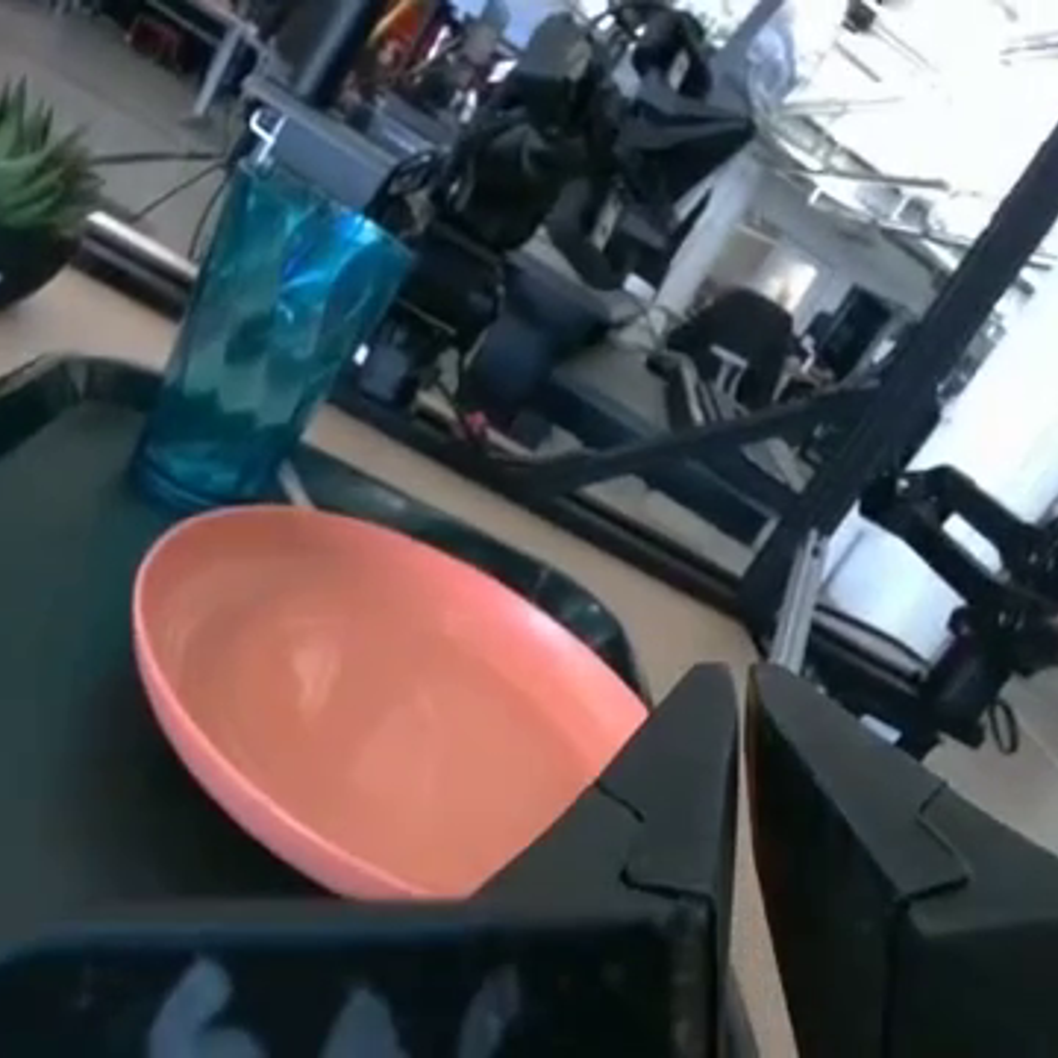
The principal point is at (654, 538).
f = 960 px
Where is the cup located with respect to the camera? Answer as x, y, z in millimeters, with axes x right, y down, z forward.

(-174, -135, 470)

